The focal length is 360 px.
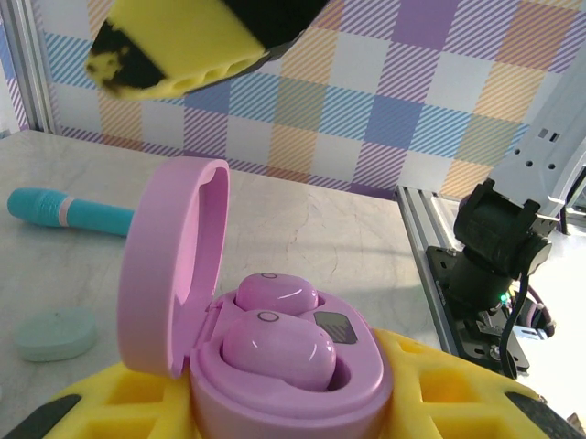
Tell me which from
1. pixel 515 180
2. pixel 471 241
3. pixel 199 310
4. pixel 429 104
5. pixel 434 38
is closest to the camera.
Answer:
pixel 199 310

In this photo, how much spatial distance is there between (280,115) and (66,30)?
0.418 meters

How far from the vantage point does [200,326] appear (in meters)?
0.079

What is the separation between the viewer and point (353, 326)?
80 millimetres

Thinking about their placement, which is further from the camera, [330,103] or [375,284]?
[330,103]

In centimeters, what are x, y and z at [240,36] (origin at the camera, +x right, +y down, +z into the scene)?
(-1.8, -7.1, 13.7)

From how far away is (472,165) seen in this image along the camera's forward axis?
68.2cm

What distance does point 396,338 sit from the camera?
0.079m

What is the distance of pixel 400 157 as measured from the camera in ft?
2.271

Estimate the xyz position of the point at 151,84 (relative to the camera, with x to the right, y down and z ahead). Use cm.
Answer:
(-4.8, -4.8, 12.5)

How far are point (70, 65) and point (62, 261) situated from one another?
1.542 feet

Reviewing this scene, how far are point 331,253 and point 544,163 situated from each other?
0.259 meters

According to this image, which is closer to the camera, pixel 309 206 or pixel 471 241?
pixel 471 241

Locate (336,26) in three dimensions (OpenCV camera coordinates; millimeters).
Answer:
(81, -323, 594)

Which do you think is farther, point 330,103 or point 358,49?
point 330,103

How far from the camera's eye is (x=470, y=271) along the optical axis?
0.410m

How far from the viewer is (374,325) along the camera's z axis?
391 millimetres

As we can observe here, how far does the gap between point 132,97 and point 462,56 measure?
2.053 ft

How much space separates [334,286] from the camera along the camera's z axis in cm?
43.4

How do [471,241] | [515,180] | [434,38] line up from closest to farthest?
[515,180], [471,241], [434,38]

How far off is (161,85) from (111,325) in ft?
0.934

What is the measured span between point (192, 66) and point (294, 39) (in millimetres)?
45

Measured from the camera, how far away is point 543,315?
1.453ft
